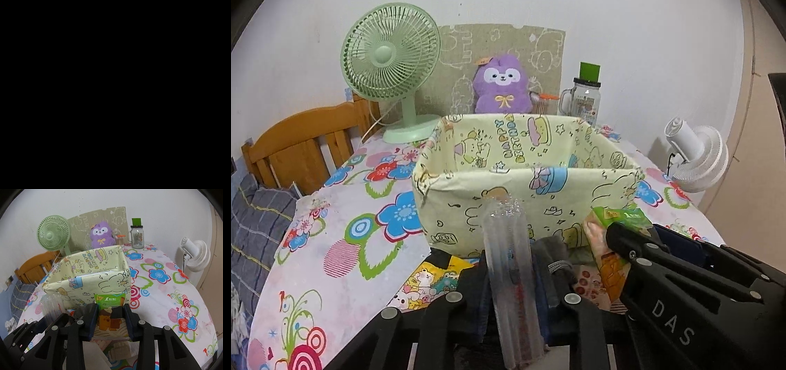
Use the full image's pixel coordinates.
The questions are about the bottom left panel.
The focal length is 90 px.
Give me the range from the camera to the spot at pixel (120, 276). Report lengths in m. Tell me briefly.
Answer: The spot at pixel (120, 276) sits 0.136 m from the camera.
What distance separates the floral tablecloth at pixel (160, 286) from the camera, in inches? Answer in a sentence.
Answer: The z-distance from the camera to the floral tablecloth at pixel (160, 286) is 8.7 in.
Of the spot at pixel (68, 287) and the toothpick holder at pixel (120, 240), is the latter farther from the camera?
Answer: Yes
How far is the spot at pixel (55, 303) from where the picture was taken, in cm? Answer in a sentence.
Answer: Along the camera's viewing axis, the spot at pixel (55, 303) is 11.4 cm out.
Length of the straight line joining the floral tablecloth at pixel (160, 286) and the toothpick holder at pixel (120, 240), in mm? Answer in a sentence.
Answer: The distance separating the floral tablecloth at pixel (160, 286) and the toothpick holder at pixel (120, 240) is roughly 388 mm.
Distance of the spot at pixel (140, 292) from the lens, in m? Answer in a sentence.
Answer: Looking through the camera, the spot at pixel (140, 292) is about 0.219 m away.
